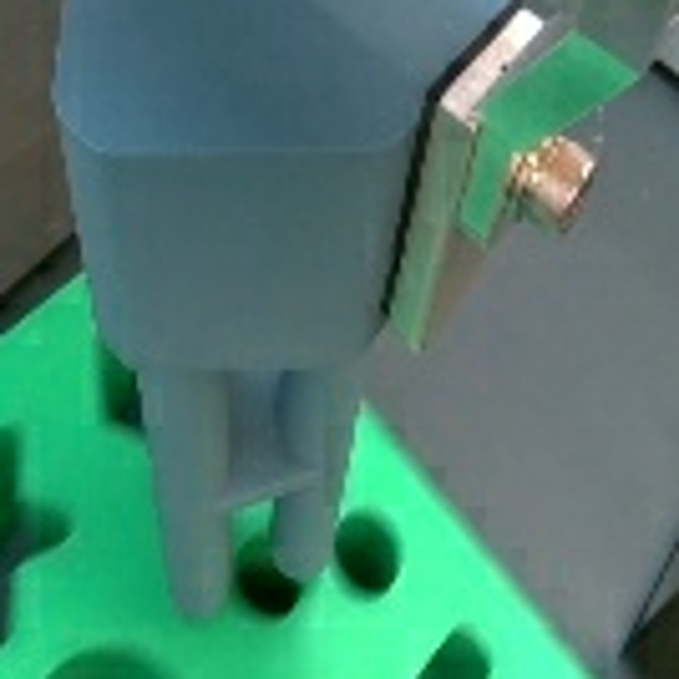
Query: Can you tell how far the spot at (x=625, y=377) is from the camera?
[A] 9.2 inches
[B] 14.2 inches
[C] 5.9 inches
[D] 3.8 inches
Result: B
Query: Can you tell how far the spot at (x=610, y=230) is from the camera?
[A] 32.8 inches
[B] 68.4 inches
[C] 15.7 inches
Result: C
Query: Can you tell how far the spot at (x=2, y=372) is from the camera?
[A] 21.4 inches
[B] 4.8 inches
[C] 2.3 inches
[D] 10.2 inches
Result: D
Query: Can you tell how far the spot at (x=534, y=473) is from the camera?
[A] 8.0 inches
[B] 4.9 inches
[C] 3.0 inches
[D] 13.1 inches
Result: D
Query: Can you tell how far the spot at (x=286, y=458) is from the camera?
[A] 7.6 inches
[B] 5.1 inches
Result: A
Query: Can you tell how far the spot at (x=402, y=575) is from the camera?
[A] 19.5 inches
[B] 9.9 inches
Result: B
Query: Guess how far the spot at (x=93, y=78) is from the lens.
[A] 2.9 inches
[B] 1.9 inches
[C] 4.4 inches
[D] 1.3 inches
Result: C
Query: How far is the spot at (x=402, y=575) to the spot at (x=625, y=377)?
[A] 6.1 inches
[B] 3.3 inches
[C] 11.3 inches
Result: A
